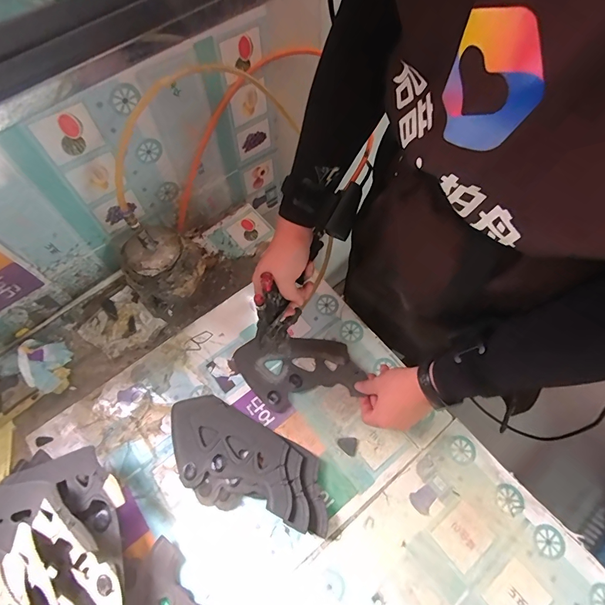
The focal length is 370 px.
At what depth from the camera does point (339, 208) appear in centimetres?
46.6

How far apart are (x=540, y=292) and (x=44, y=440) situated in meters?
0.708

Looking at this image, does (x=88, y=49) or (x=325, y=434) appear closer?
(x=88, y=49)

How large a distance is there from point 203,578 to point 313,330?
1.248ft

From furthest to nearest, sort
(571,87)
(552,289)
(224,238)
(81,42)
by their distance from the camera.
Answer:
1. (224,238)
2. (81,42)
3. (552,289)
4. (571,87)

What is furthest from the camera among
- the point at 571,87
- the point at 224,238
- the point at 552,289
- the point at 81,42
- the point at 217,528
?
the point at 224,238

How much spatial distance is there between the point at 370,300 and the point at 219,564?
1.467ft

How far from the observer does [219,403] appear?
0.581 metres

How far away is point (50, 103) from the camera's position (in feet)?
1.401

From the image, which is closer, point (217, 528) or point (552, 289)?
point (552, 289)

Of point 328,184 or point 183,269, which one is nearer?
point 328,184

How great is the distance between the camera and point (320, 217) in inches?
18.38

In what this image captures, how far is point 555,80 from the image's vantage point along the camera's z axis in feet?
0.627

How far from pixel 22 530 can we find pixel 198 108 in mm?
612

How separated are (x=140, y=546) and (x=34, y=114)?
1.853 feet

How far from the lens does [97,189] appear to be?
54.1cm

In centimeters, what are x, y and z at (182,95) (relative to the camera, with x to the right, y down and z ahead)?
(-16.9, -29.2, 52.2)

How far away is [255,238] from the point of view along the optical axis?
2.369 ft

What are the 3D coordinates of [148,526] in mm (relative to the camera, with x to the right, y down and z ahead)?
(-215, 313, 517)

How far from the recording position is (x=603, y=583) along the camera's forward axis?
1.580 ft

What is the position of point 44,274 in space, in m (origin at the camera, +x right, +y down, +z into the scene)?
(-0.408, -0.044, 0.585)

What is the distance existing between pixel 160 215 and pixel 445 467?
0.618 meters

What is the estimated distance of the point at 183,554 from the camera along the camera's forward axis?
1.644 ft
